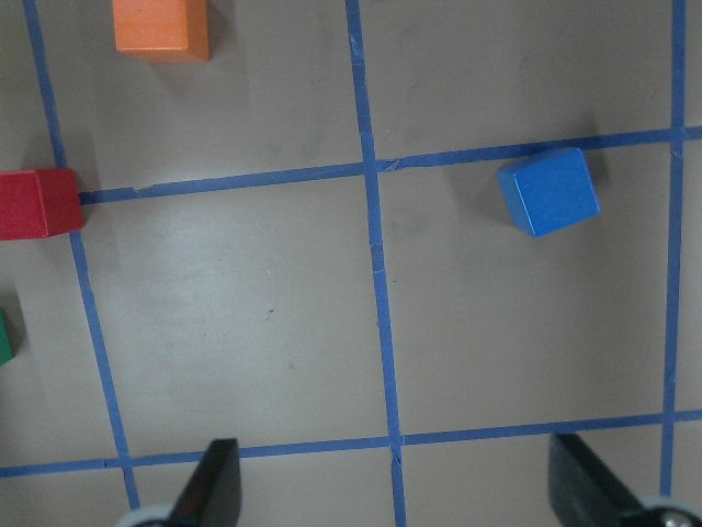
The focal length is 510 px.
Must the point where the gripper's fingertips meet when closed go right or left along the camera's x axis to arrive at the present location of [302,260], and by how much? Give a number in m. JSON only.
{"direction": "left", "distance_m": 0.054}

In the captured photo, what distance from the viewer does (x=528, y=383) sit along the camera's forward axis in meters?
0.436

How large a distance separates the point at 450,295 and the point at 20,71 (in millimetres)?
381

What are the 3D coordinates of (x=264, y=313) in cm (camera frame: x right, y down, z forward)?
(-7.4, 4.2, 42.9)

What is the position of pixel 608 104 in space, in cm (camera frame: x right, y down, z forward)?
(19.4, -12.1, 38.7)

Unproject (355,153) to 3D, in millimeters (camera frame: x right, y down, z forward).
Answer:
(2, -86, 399)

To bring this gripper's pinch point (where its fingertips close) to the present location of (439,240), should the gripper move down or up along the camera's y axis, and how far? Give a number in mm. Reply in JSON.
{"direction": "up", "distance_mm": 76}

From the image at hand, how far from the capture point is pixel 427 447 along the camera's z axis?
1.482 feet

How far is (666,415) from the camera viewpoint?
1.442 feet

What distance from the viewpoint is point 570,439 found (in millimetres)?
137

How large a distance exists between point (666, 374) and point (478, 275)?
7.26 inches

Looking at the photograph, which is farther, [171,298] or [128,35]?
[171,298]

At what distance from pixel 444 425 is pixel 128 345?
11.10 inches

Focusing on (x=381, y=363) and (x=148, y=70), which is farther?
(x=381, y=363)

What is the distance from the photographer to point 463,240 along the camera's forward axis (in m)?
0.412

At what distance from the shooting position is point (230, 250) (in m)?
0.418

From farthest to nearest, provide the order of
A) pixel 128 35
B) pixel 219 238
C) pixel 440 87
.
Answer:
pixel 219 238 > pixel 440 87 > pixel 128 35

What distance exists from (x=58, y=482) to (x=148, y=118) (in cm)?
34.2

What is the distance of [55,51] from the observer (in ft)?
1.273

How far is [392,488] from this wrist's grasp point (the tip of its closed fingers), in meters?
0.335

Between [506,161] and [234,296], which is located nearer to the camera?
[506,161]

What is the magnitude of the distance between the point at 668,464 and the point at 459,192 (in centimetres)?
30.9

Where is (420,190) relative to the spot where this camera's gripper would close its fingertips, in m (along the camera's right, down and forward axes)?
(0.042, -0.115, 0.244)

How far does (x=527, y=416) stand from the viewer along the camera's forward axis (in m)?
0.443

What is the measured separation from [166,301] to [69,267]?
3.32 inches

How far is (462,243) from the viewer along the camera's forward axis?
1.352 ft

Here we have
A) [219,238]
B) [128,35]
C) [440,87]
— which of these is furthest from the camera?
[219,238]
